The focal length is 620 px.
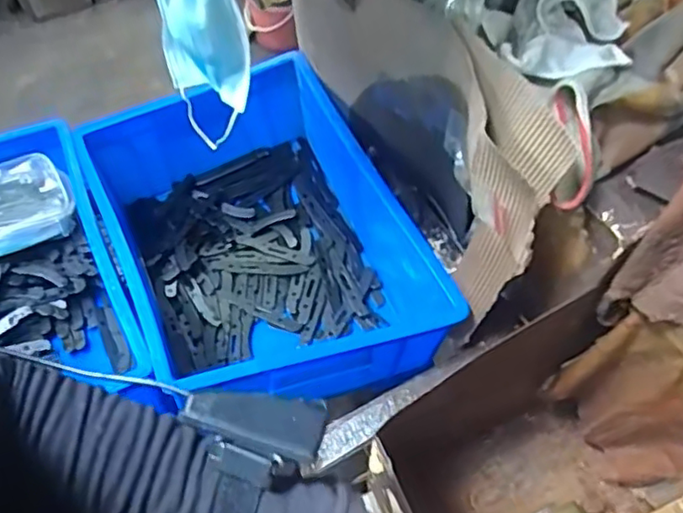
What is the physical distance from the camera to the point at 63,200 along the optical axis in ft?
2.397

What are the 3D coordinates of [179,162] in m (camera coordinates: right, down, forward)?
(-0.213, -0.118, 0.814)

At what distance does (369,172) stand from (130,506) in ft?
1.567

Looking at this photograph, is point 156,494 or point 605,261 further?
point 605,261

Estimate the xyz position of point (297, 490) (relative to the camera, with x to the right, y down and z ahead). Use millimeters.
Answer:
(-22, 117, 296)

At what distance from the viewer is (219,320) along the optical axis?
0.714 m

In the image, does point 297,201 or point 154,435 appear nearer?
point 154,435

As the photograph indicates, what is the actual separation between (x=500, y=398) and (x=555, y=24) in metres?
0.323

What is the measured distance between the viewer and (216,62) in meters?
0.531

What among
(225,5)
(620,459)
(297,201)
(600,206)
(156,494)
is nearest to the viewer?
(156,494)

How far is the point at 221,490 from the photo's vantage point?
11.37 inches

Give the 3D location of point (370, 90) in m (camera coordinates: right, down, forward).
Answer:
(0.027, -0.174, 0.708)

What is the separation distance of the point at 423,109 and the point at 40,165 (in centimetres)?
45.6

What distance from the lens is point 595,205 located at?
0.541m

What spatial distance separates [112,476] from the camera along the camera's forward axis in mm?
288

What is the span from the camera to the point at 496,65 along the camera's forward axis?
51.9 cm

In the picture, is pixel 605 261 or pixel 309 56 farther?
pixel 309 56

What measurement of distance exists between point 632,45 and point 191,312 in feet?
1.635

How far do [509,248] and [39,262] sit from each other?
0.529 m

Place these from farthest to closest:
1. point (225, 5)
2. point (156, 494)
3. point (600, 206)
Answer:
1. point (600, 206)
2. point (225, 5)
3. point (156, 494)

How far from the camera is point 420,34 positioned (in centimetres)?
59.1

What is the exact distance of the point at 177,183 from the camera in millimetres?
845

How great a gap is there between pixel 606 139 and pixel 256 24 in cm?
153.2
